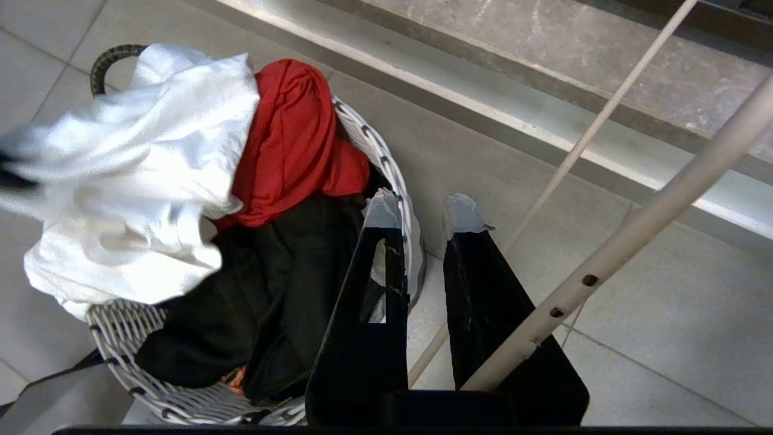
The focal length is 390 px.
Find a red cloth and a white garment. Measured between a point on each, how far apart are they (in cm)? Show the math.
Red cloth: pixel (302, 161), depth ~ 37.2 cm
White garment: pixel (133, 162), depth ~ 33.0 cm
Difference across the image ~ 13.6 cm
Depth difference = 37.2 - 33.0 = 4.2 cm
Total distance = sqrt(difference across the image**2 + depth difference**2) = sqrt(13.6**2 + 4.2**2) = 14.2 cm
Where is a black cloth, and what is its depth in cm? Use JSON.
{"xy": [248, 321], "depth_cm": 39.0}
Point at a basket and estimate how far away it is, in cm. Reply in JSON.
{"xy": [122, 321], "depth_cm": 42.9}
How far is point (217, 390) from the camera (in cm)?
42.6
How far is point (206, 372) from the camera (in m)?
0.412
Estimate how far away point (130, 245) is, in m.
0.337
